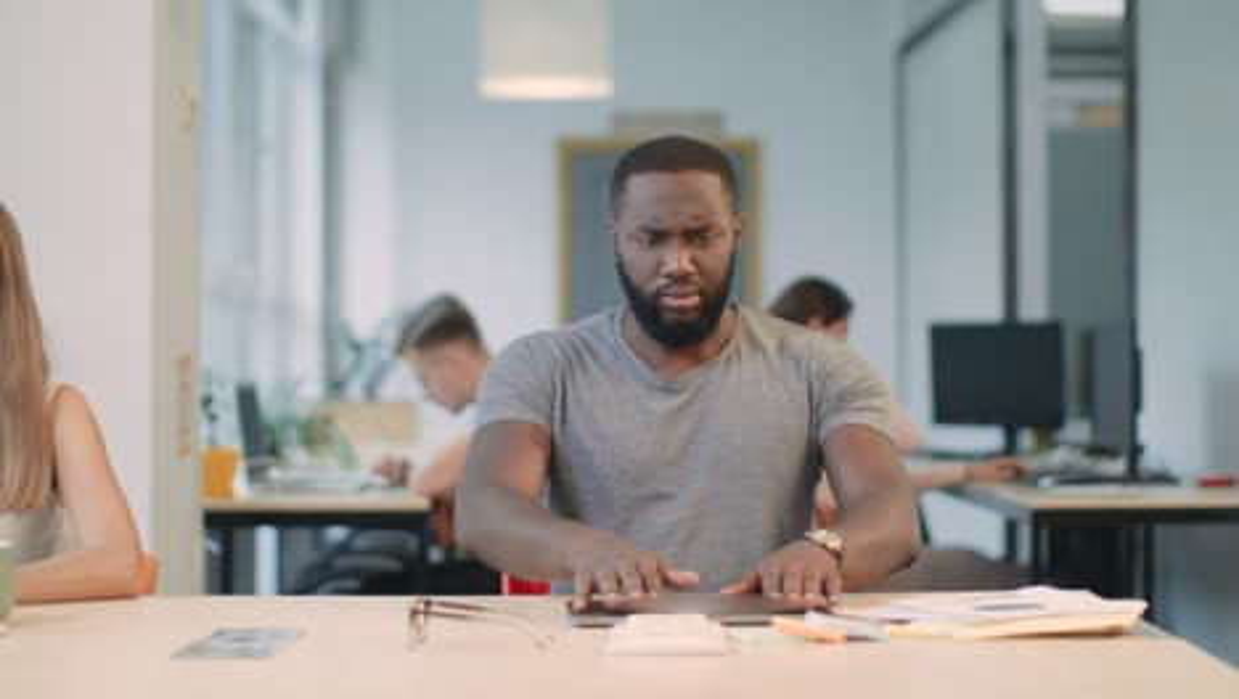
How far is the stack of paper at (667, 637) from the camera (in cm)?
192.8
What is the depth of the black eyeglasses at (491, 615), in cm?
209.6
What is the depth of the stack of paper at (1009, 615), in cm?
206.2
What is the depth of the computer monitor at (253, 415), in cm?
525.8
